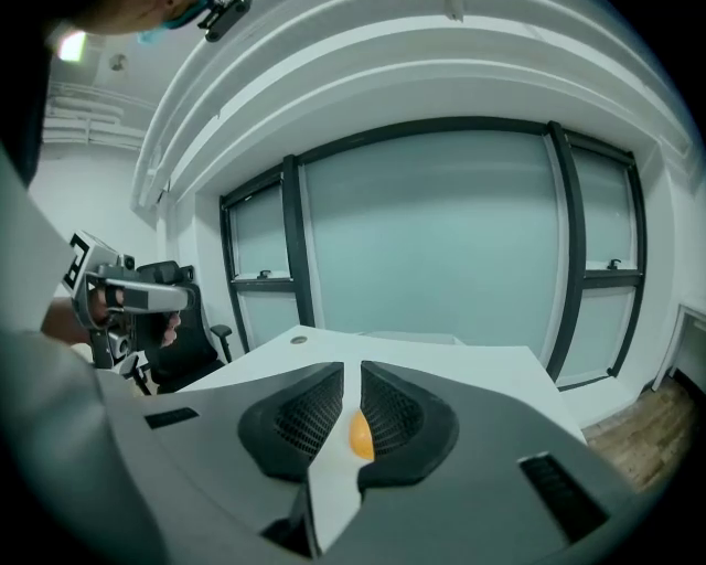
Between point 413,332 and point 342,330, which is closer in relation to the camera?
point 413,332

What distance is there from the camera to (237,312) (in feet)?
4.88

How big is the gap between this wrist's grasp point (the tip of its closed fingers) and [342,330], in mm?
1092

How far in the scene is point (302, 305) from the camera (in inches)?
43.35

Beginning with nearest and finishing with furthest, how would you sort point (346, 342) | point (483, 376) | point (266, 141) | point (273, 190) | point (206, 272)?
point (483, 376) → point (346, 342) → point (266, 141) → point (273, 190) → point (206, 272)

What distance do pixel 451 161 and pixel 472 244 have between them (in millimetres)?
463

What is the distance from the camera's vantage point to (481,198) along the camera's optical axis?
69.4 centimetres

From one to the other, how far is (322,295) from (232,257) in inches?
40.32

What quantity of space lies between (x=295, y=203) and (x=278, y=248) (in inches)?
15.12

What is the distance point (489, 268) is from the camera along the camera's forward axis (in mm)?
747

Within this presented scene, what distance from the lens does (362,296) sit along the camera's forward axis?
1.05 m

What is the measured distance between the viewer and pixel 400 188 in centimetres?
84.0

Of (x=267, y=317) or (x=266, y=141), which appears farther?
(x=267, y=317)

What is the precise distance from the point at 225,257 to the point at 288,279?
32.88 inches

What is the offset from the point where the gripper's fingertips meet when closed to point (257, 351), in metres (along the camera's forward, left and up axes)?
(0.429, 0.341, -0.209)

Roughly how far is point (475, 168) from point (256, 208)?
1.56m

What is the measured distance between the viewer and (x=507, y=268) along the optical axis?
70.5 cm

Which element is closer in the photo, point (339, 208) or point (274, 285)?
point (339, 208)

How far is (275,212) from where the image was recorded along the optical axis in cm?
115.4

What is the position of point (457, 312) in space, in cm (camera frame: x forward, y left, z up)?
(85.3, -59.5, -18.8)

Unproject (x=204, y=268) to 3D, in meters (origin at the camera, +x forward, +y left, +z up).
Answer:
(1.210, 1.332, 0.101)

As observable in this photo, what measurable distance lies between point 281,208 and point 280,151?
1.285 feet

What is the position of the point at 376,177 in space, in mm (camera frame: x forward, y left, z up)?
(872, -138, 595)

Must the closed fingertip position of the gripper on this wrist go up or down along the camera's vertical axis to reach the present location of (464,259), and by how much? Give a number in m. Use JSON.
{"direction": "up", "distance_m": 0.160}

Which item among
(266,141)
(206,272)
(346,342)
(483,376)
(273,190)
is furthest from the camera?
(206,272)

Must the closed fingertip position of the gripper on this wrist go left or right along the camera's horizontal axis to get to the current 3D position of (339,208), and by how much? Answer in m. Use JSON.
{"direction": "left", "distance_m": 0.078}

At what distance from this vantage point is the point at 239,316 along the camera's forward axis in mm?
1507
